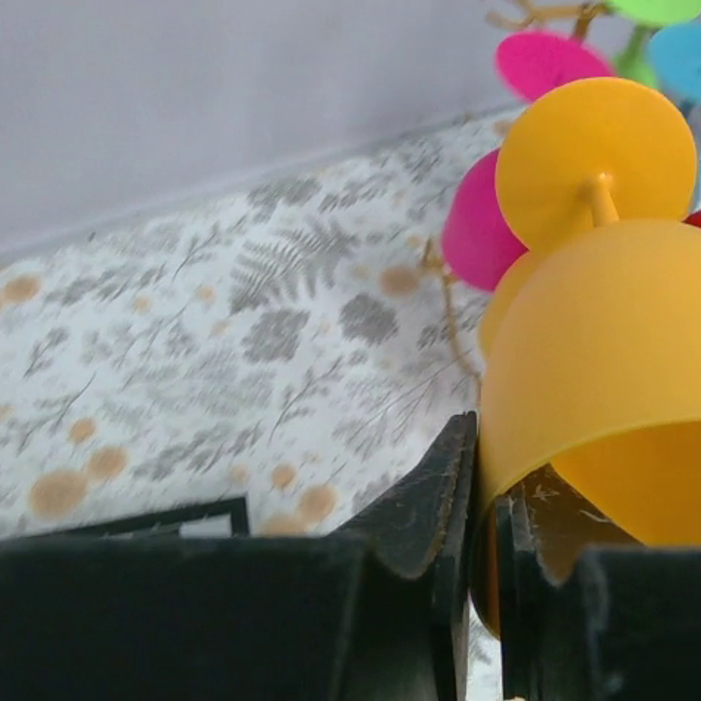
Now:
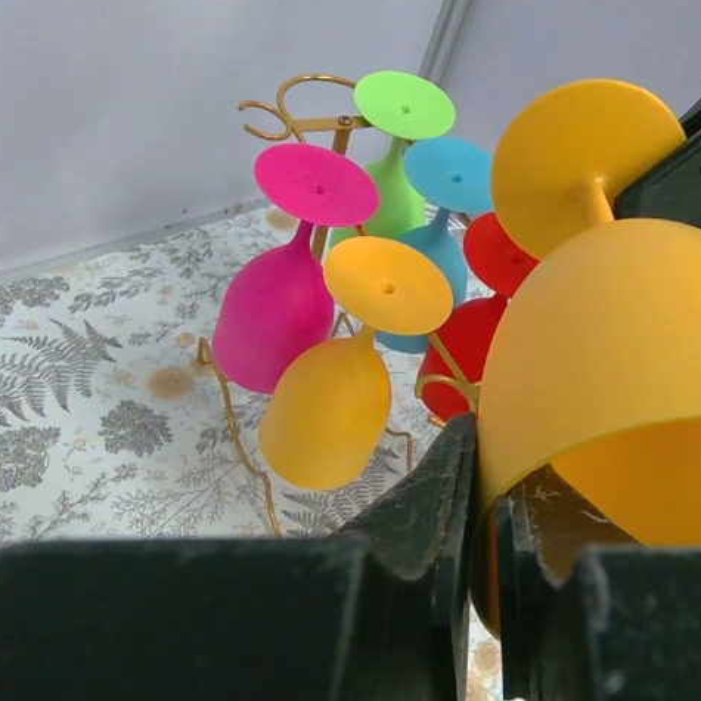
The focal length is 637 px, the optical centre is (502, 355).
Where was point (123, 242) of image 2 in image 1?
[365, 148]
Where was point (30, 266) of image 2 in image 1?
[290, 167]
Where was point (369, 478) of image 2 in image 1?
hidden
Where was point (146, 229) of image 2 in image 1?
[385, 136]
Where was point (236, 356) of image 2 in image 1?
[461, 258]
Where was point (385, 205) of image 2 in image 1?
hidden
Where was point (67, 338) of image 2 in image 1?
[316, 234]
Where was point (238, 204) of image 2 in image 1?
[467, 113]
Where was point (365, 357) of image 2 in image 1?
hidden
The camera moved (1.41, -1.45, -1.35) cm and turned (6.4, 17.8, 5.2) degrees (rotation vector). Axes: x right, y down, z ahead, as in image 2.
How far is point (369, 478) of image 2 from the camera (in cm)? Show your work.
Match in image 1: hidden, so can't triangulate
Depth by eye ≈ 65.6 cm
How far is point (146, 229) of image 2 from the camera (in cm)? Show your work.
Match in image 1: (385, 136)
Lens distortion: small
Corrected for the turn = (385, 136) rotated by (-6.4, -17.8, -5.2) degrees = (149, 214)
Shift in y = 214 − 229 = -15 px
Pixels from centre = 214 − 355 = -141 px
Depth = (focal length × move down − pixels from centre × move ahead) ÷ shift = (637 × (-1.45) − (-141) × (-1.35)) ÷ (-15) = (-923.65 − 190.35) ÷ (-15) = -1114 ÷ (-15) = 74.3 cm
